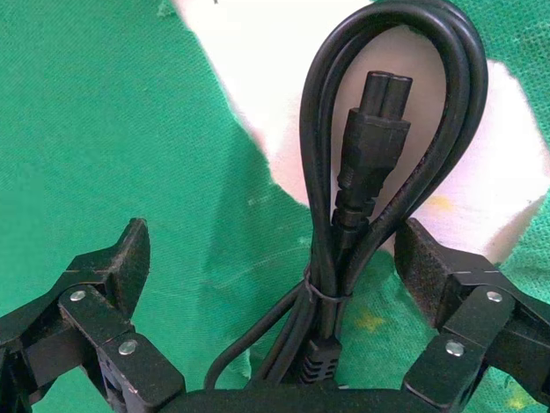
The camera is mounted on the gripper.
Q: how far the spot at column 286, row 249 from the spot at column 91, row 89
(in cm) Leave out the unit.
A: 13.0
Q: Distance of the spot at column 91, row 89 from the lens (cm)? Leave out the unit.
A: 19.1
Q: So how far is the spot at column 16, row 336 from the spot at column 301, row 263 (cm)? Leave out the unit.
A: 12.6
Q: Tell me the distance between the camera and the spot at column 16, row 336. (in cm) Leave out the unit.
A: 8.7
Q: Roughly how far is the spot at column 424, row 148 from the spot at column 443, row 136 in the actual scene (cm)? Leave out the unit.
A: 2.1
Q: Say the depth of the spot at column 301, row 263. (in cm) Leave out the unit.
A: 18.9
